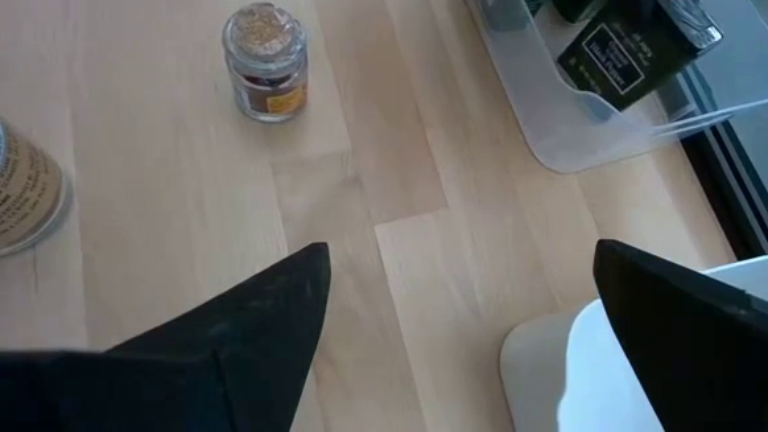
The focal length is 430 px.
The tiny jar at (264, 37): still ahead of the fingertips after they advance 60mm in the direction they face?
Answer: yes
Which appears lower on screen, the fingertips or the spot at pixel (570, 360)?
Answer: The spot at pixel (570, 360) is lower in the photo.
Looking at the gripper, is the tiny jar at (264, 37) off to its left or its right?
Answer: Pretty sure it's left.
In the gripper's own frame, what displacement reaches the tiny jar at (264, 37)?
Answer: The gripper should go 83mm left, 54mm up and 117mm forward.
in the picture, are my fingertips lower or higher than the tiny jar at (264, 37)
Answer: In the picture, the fingertips appear lower than the tiny jar at (264, 37).
